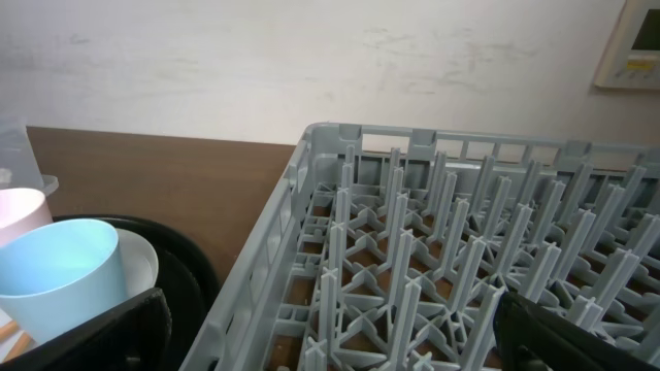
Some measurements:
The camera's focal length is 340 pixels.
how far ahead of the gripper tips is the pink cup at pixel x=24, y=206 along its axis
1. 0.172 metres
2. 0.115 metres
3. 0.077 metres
1.
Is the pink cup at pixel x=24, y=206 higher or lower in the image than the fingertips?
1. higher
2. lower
1.
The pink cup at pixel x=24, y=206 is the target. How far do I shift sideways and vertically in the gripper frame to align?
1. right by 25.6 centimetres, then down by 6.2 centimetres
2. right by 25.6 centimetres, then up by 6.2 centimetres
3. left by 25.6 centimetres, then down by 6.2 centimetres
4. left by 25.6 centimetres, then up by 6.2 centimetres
3.
